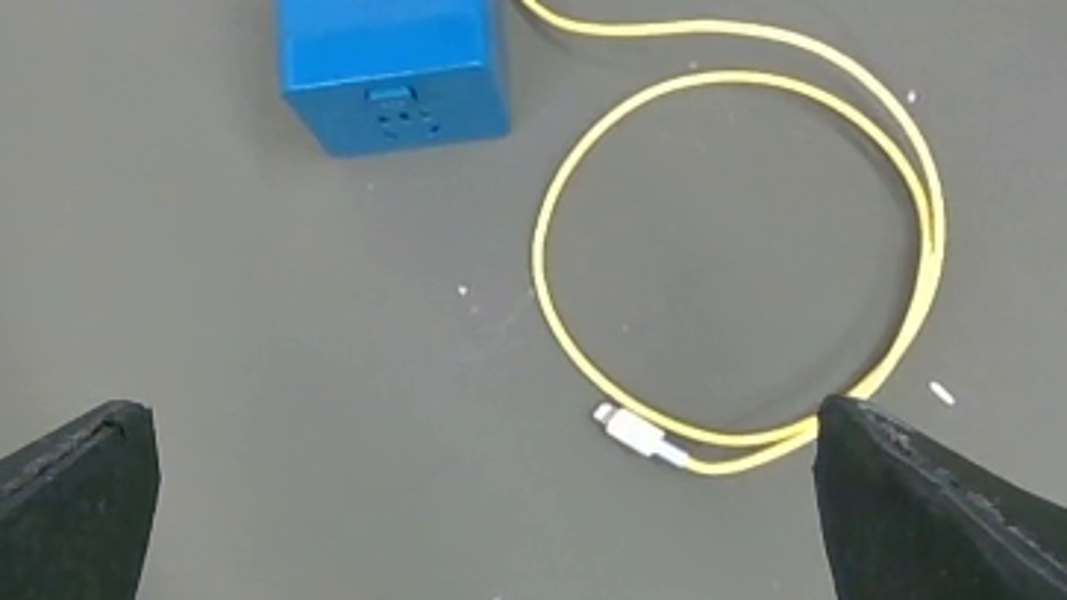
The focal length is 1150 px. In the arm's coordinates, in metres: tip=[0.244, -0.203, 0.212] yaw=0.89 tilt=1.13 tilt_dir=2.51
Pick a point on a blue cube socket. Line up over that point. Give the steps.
Blue cube socket: at (389, 39)
Going straight down, the gripper lands at: (571, 510)
Gap right in the picture ≈ -0.042 m
Gap up in the picture ≈ 0.122 m
Picture right, in the arm's axes = (cos(yaw), sin(yaw)) = (cos(0.89), sin(0.89)) = (0.629, 0.777)
Picture up, in the arm's axes = (-sin(yaw), cos(yaw)) = (-0.777, 0.629)
Move = gap right × picture right + gap up × picture up = -0.042 × (0.629, 0.777) + 0.122 × (-0.777, 0.629) = (-0.121, 0.044) m
Target = tip + move = (0.244, -0.203) + (-0.121, 0.044) = (0.123, -0.159) m
Distance to move = √((-0.121)² + 0.044²) = 0.129 m
Lined up before moving (within 0.02 m)? 0.129 ≥ 0.02, so no
